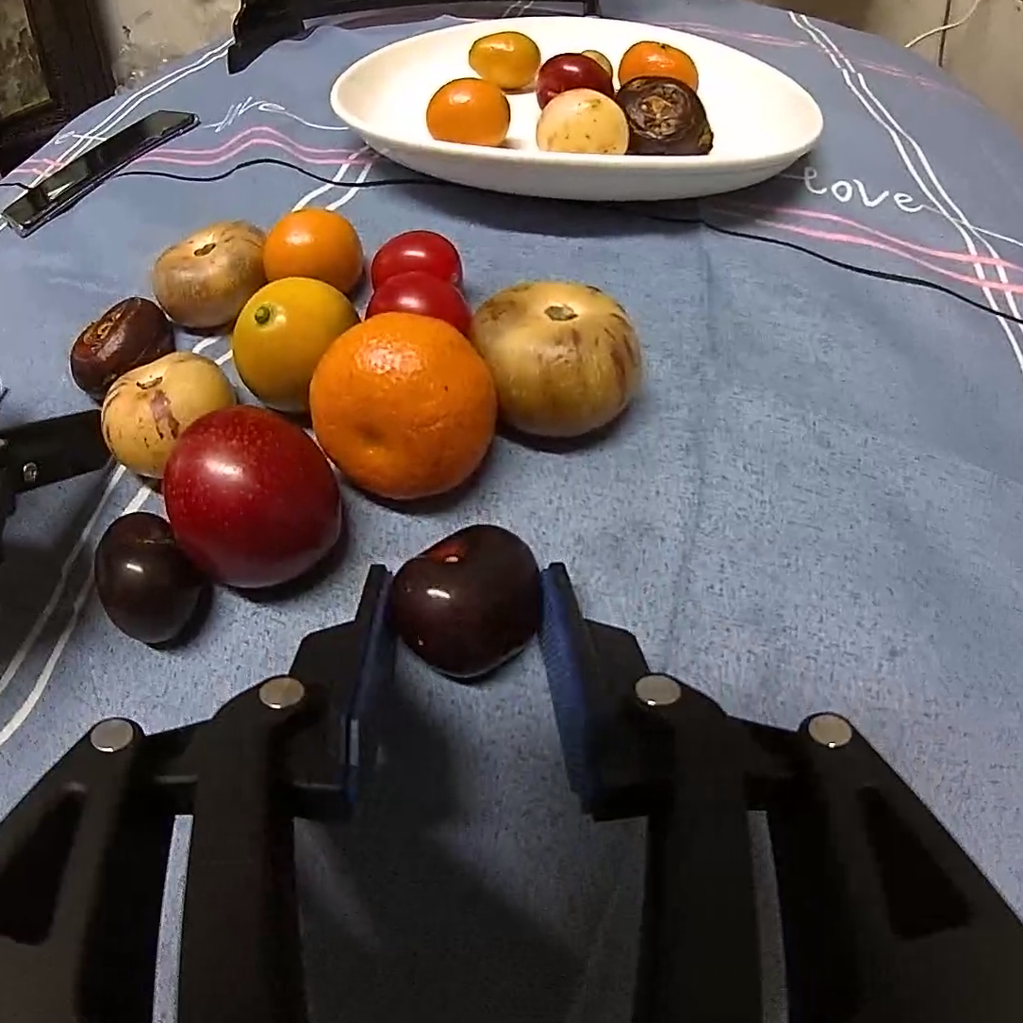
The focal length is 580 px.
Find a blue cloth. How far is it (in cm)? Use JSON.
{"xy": [921, 517], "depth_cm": 12.4}
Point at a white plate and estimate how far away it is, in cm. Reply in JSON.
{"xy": [764, 116], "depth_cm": 25.1}
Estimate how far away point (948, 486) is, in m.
0.128
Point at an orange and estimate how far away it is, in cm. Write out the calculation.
Pixel: (403, 393)
Edge pixels: (344, 334), (465, 479)
Size in the image = sqrt((465 - 344)^2 + (479 - 334)^2) = 189 px
Actual size: about 4.3 cm
Depth = focal length * actual size / size in the image = 580 * 4.3 / 189 = 13.2 cm
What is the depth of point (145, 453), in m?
0.138
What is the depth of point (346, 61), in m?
0.377
